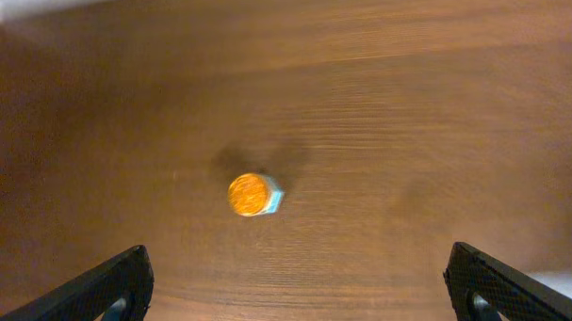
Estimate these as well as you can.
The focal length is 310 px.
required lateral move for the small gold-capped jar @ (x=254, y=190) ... left
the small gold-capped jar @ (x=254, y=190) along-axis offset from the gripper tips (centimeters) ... 18.5
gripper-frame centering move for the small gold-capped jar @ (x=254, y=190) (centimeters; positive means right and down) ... (-4.6, 9.6)
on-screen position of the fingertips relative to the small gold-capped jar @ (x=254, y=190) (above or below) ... below
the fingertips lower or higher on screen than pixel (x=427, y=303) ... higher
